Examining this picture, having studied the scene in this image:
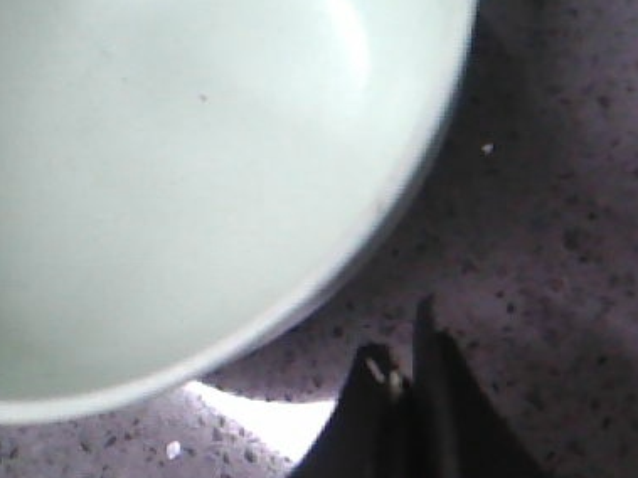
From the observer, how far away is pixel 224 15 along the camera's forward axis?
0.182 meters

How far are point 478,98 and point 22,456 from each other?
0.119 metres

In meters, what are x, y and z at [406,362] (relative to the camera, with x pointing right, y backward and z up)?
(0.011, -0.106, -0.016)

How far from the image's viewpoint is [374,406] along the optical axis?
94 millimetres

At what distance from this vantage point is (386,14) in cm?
16.2

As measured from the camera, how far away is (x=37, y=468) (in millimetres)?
180

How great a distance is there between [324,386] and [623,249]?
0.208 ft

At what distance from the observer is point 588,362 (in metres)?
0.151

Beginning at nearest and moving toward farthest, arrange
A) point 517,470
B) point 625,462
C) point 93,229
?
1. point 517,470
2. point 625,462
3. point 93,229

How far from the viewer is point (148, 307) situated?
0.531 ft

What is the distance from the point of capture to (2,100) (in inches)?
7.16

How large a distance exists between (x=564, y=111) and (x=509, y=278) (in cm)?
3.5

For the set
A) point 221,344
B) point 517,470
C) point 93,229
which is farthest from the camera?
point 93,229

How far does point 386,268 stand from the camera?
166 mm

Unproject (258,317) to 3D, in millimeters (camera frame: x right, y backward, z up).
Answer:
(-8, -110, -10)

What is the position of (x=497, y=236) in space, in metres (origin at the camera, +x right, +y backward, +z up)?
(0.035, -0.160, 0.000)

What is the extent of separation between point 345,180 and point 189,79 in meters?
0.043

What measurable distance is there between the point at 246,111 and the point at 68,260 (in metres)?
0.046

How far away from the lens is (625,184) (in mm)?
155

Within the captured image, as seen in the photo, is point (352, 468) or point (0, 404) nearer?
point (352, 468)

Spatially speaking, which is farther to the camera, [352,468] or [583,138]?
[583,138]

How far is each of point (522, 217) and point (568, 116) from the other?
22mm

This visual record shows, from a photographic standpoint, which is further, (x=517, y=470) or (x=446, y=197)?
(x=446, y=197)
